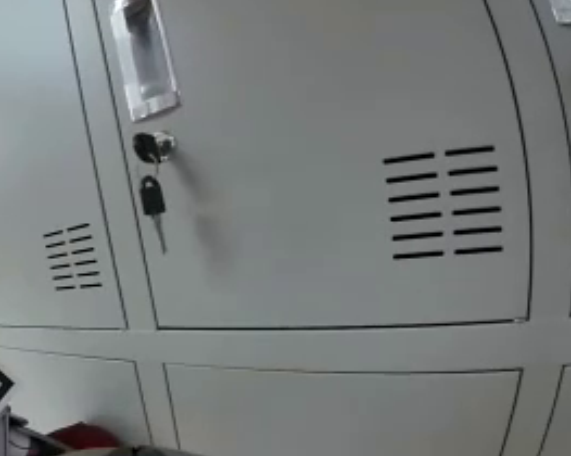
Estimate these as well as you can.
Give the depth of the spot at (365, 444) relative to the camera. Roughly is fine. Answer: 0.22 meters
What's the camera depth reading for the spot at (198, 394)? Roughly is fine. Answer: 0.24 meters
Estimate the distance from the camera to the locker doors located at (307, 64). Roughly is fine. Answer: 0.21 meters
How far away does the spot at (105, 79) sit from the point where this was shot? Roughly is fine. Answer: 0.23 meters
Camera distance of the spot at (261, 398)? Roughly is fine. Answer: 0.23 meters
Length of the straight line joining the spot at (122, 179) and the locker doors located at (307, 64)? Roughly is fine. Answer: 0.15 meters
